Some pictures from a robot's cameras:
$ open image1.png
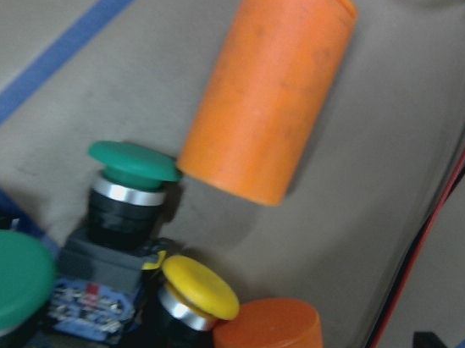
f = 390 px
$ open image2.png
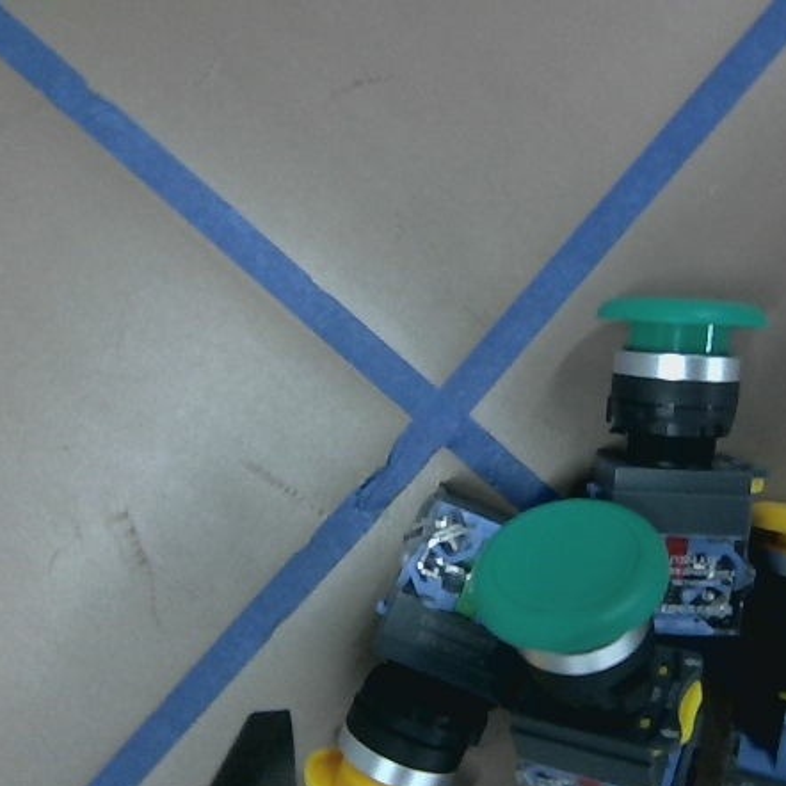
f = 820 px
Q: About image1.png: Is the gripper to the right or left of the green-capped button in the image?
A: right
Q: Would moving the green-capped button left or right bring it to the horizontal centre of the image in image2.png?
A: left
